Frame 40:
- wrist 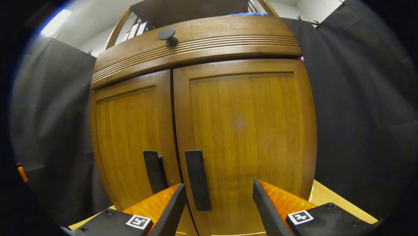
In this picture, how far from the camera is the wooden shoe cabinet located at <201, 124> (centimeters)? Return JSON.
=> {"answer_cm": 25.7}
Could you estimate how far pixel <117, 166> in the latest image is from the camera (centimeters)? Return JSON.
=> {"answer_cm": 27.9}
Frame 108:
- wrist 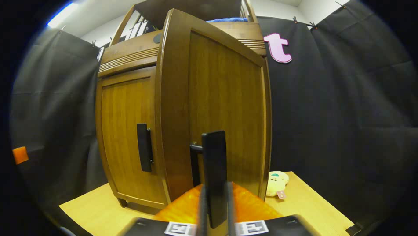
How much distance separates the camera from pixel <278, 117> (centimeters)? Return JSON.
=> {"answer_cm": 86.6}
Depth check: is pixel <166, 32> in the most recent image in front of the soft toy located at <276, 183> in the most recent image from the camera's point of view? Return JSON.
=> {"answer": true}
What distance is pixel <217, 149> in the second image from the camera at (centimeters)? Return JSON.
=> {"answer_cm": 13.4}
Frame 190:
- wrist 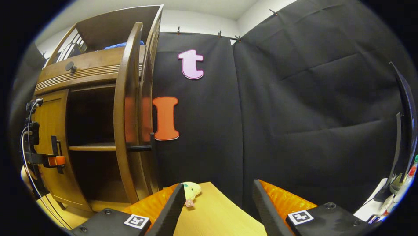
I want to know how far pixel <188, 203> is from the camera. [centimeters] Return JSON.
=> {"answer_cm": 57.5}
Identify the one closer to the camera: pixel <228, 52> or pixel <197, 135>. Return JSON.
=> {"answer": "pixel <197, 135>"}
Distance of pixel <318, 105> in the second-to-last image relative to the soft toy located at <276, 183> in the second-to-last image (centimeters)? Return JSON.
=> {"answer_cm": 68.3}
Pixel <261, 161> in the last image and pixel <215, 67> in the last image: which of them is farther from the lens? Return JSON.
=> {"answer": "pixel <215, 67> in the last image"}
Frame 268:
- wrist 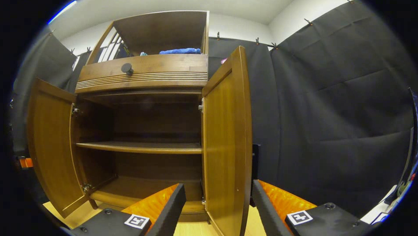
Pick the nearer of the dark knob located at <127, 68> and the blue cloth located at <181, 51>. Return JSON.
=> {"answer": "dark knob"}
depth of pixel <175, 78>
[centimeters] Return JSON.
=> {"answer_cm": 45.5}
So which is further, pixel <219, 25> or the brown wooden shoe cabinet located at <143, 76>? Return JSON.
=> {"answer": "pixel <219, 25>"}
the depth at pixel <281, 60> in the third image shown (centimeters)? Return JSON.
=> {"answer_cm": 74.8}
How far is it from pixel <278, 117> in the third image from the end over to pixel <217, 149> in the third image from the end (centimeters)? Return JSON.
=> {"answer_cm": 86.7}
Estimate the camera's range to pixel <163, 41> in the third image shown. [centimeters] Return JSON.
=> {"answer_cm": 100.4}
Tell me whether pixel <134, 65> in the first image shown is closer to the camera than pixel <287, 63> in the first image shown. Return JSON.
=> {"answer": false}
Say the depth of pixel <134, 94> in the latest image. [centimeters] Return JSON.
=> {"answer_cm": 45.2}
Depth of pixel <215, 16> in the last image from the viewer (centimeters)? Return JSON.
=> {"answer_cm": 190.6}
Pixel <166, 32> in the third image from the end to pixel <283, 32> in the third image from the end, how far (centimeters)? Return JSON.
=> {"answer_cm": 116.8}
